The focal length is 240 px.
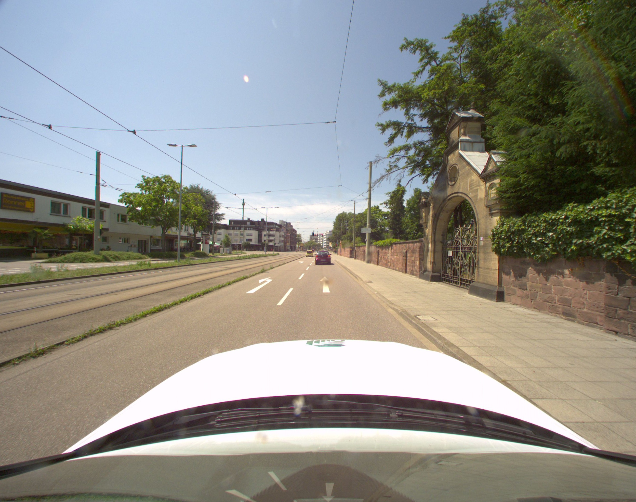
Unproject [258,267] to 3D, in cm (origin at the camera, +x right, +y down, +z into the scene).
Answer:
(-519, 148, 1946)

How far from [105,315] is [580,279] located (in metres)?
10.1

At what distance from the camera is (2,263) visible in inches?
742

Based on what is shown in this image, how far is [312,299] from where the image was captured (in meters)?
7.34

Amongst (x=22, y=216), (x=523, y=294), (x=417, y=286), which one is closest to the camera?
(x=523, y=294)

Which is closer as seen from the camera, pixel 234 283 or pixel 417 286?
pixel 417 286

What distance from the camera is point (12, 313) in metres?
5.51

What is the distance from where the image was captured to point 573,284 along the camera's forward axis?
475 cm

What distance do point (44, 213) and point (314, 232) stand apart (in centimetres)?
4893

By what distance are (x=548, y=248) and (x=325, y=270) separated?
1341cm

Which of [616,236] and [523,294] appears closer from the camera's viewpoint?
[616,236]

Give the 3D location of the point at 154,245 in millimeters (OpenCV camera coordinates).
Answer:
(-33051, -836, 46972)

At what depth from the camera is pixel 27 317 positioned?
17.4 ft

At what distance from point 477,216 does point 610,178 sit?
327cm

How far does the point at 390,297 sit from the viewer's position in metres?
7.36

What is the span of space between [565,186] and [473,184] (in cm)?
279

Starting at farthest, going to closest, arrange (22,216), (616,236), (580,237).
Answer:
1. (22,216)
2. (580,237)
3. (616,236)

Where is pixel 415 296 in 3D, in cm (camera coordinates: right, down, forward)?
(290, 144, 743)

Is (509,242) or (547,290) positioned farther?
(509,242)

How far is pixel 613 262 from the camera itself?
4027mm

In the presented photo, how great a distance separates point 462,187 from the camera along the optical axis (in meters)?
8.47

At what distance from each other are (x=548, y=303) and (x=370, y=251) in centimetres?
1969

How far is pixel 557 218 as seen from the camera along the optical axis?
475cm
